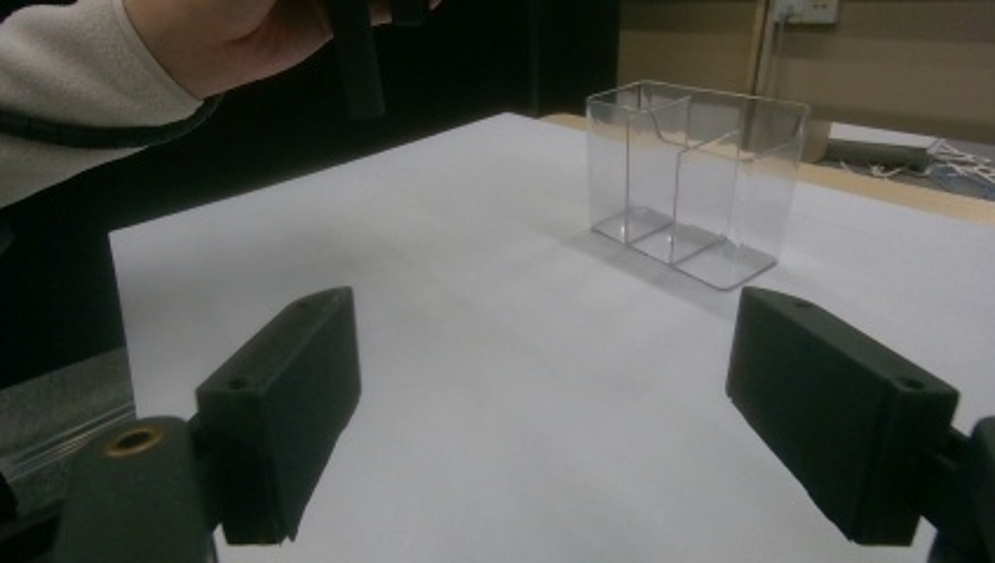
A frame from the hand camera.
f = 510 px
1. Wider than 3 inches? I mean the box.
Yes
